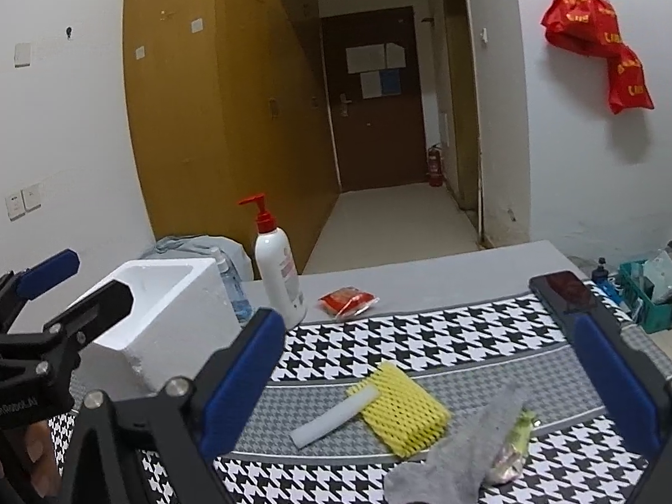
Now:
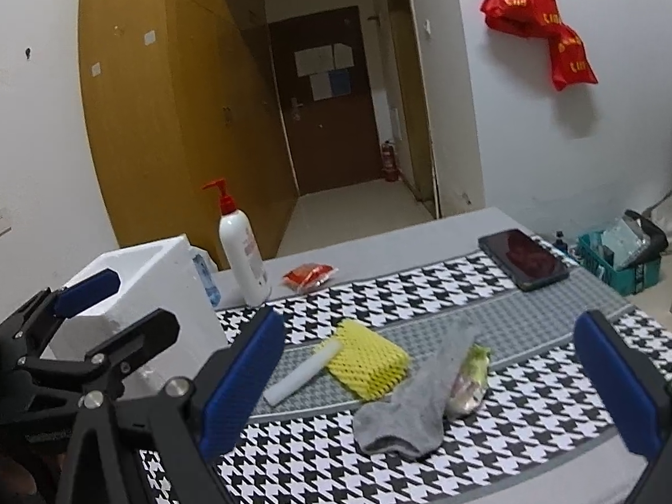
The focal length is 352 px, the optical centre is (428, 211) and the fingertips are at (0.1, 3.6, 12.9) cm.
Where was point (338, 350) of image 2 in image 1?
[375, 397]
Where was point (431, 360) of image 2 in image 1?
[473, 420]
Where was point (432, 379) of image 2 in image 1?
[473, 446]
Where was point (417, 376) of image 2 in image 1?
[456, 436]
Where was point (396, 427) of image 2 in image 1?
[430, 493]
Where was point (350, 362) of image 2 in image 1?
[387, 414]
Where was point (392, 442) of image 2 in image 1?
out of view
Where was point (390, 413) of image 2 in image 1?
[425, 476]
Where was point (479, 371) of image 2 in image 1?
[522, 439]
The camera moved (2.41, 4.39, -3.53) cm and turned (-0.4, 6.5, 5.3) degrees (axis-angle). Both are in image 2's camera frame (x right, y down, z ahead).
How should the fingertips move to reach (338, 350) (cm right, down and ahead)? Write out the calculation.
Same point in image 1: (375, 397)
Lens distortion: too large to triangulate
Depth ≈ 34.8 cm
Right of the camera ≈ -9.7 cm
Down from the camera ≈ 14.9 cm
From the fingertips = (right, down, depth) − fingertips = (-9.7, 14.9, 34.8) − (0.1, 3.6, 12.9) = (-9.8, 11.3, 21.9) cm
Would the fingertips close on that exact spot? no
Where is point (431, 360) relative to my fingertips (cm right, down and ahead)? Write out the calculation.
Same point in image 1: (473, 420)
Lens distortion: too large to triangulate
Depth ≈ 32.7 cm
Right of the camera ≈ 0.3 cm
Down from the camera ≈ 14.8 cm
From the fingertips = (right, down, depth) − fingertips = (0.3, 14.8, 32.7) − (0.1, 3.6, 12.9) = (0.2, 11.2, 19.8) cm
Would the fingertips close on that exact spot? no
